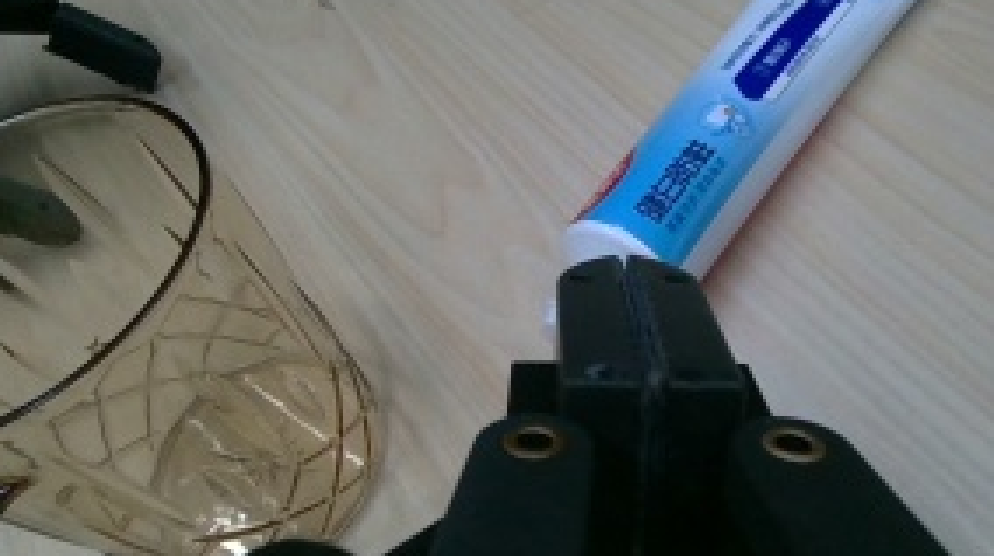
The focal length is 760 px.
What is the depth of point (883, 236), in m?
0.224
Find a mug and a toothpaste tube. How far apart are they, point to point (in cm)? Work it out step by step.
Mug: pixel (85, 379), depth ≈ 11.8 cm
Toothpaste tube: pixel (666, 211), depth ≈ 19.9 cm
Offset in the image plane ≈ 10.8 cm
Depth offset = 19.9 − 11.8 = 8.1 cm
Total distance = √(offset in the image plane² + depth offset²) = √(10.8² + 8.1²) = 13.5 cm
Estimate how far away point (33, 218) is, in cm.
16.9
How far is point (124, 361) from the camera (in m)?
0.123
